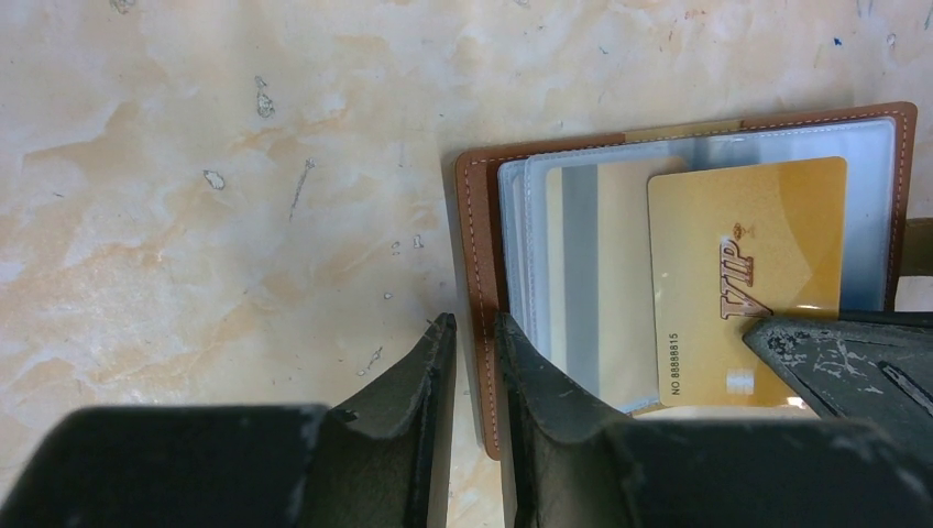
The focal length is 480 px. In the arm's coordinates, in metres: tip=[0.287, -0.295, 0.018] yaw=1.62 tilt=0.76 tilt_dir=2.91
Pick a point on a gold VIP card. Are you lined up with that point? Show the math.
Gold VIP card: pixel (746, 222)
Where the gripper would land, going straight down: (470, 321)
Error right in the picture ≈ 0.083 m
Error up in the picture ≈ 0.032 m
Picture right, in the arm's axes = (cos(yaw), sin(yaw)) = (cos(1.62), sin(1.62)) = (-0.049, 0.999)
Picture up, in the arm's axes = (-sin(yaw), cos(yaw)) = (-0.999, -0.049)
Move = error right · picture right + error up · picture up = 0.083 · (-0.049, 0.999) + 0.032 · (-0.999, -0.049) = (-0.036, 0.081) m
Goal = tip + move = (0.287, -0.295) + (-0.036, 0.081) = (0.251, -0.214) m
Length of the move = √((-0.036)² + 0.081²) = 0.089 m
Lined up (within 0.02 m)? 0.089 ≥ 0.02, so no
